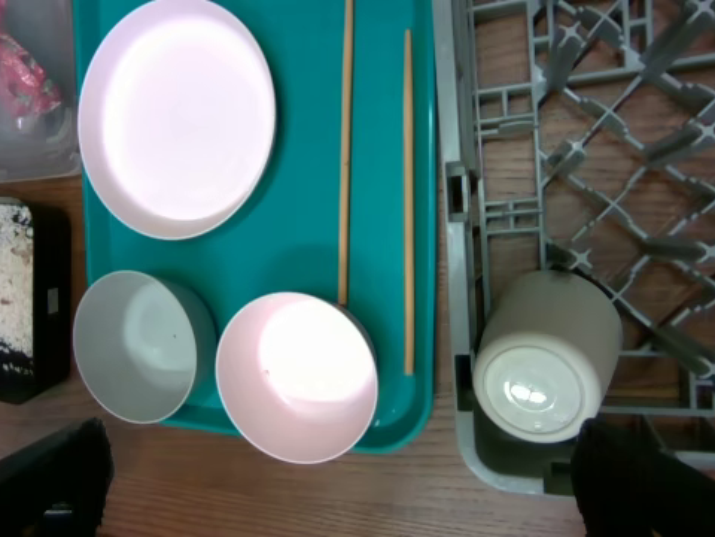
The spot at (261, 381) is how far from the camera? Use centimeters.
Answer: 36.9
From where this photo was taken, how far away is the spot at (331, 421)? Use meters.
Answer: 0.352
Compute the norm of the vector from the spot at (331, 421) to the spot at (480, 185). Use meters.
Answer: 0.196
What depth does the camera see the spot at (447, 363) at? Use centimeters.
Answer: 34.6
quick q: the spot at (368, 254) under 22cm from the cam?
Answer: no
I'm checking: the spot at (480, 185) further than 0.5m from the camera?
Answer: no
